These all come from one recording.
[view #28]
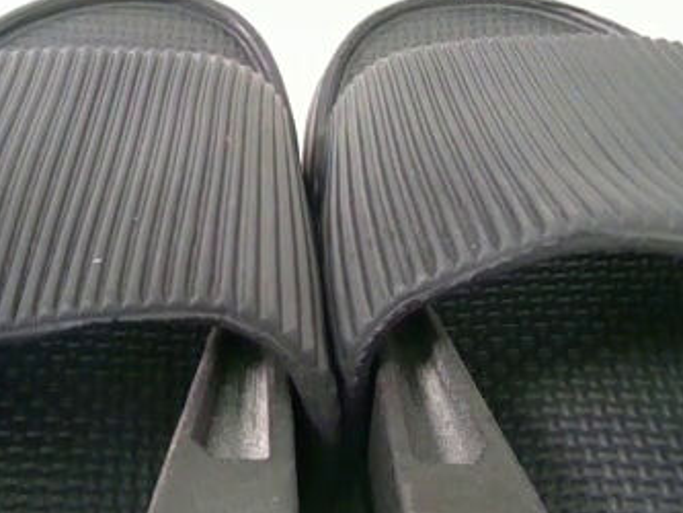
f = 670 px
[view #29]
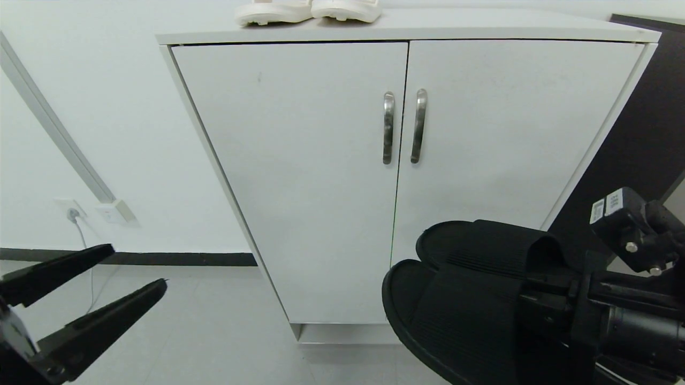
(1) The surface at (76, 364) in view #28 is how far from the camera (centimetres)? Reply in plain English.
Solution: Roughly 10.5cm from the viewpoint.
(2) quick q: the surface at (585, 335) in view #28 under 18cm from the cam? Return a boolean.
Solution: true
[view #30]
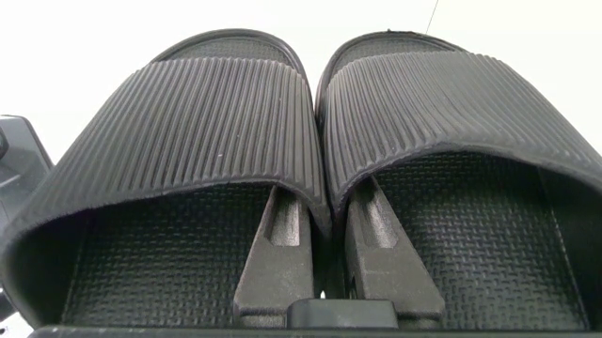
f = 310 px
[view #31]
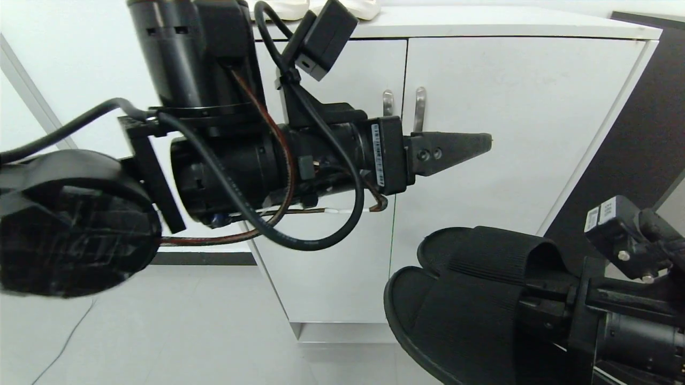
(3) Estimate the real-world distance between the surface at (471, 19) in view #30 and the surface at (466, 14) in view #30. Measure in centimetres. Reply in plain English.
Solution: 1.1cm or so.
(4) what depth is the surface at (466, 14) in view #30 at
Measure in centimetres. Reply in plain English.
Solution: Around 43.1cm.
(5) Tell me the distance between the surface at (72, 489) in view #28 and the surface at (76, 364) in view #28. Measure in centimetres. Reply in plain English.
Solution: About 2.0cm apart.
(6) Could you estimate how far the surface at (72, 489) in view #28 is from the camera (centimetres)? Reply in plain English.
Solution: Roughly 9.6cm.
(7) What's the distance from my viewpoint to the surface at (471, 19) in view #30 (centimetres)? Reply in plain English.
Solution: It's 42.7cm away.
